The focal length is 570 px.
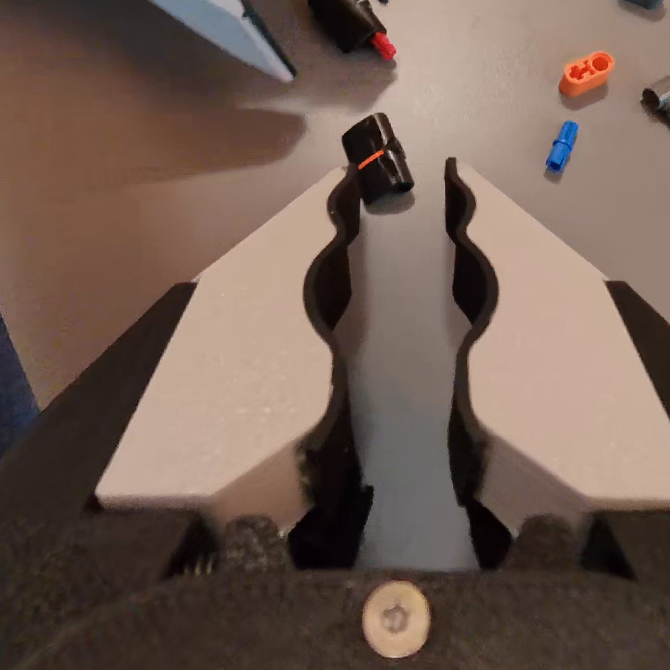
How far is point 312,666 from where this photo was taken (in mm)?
53

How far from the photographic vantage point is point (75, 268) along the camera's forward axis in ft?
0.56

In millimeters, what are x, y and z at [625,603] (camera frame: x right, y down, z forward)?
(26, 23, 54)

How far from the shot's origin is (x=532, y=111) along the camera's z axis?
156mm

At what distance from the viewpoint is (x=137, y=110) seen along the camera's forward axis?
0.17 meters

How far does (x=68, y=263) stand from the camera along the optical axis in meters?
0.17

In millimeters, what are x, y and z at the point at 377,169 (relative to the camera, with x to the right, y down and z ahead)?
(12, -47, 155)

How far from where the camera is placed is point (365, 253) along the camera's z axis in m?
0.16

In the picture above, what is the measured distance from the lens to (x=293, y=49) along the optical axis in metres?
0.17

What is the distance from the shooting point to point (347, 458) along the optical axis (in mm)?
153

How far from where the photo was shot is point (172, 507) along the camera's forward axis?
70mm

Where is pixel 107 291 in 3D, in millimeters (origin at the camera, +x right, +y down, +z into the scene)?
(-62, -15, 170)
